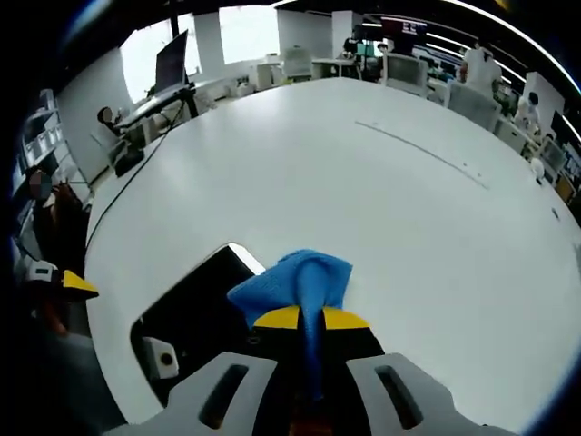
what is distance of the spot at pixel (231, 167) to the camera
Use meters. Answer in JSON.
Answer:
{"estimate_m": 0.257}
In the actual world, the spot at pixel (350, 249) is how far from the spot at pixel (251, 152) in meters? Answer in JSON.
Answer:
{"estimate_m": 0.216}
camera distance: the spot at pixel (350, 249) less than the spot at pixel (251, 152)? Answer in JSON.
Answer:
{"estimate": true}
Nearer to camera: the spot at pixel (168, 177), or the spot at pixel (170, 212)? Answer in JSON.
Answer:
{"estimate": "spot at pixel (170, 212)"}
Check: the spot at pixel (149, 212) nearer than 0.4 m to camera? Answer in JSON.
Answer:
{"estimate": true}
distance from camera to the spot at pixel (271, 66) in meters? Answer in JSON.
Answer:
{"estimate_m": 3.236}
